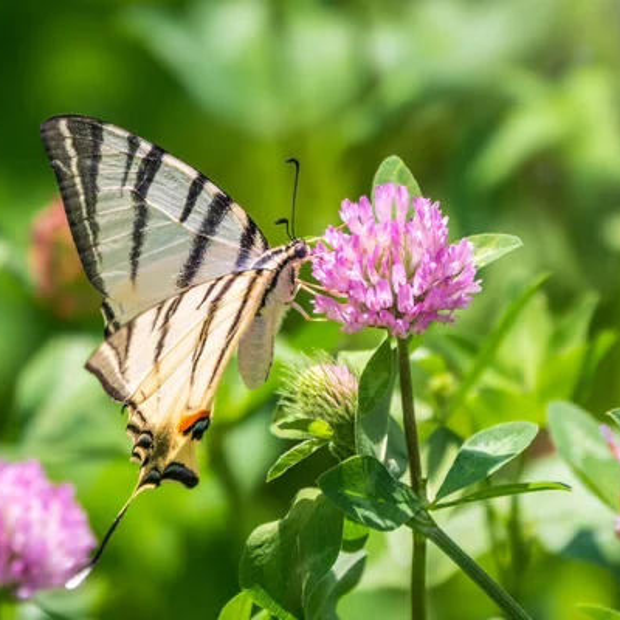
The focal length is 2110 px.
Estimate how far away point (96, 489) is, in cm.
38.3
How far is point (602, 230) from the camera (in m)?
0.421
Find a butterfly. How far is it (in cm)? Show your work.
Pixel: (168, 287)
Edge pixels: (130, 134), (196, 482)
Apparent size = √((196 - 130)² + (482 - 134)²) = 354 px
Physical size ≈ 4.9 cm
Distance from the camera = focal length × physical size / apparent size = 2110 × 4.9 / 354 = 29.2 cm
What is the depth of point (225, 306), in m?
0.284
